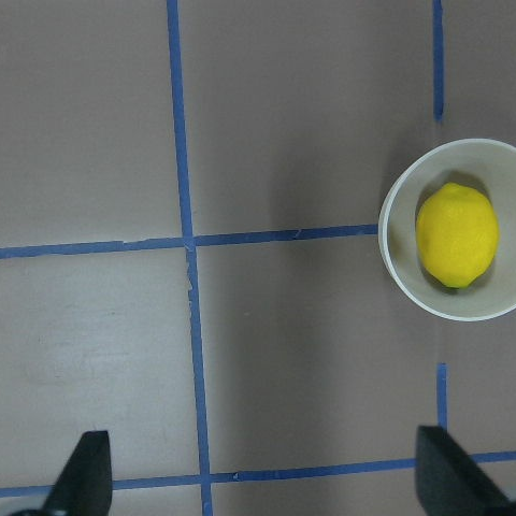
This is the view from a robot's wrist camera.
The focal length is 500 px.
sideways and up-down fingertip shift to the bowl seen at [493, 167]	right by 22.9 centimetres; up by 10.9 centimetres
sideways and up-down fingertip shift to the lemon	right by 19.2 centimetres; up by 5.1 centimetres
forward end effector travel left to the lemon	27.5 centimetres
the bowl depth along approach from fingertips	29.1 centimetres
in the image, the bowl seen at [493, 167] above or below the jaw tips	above
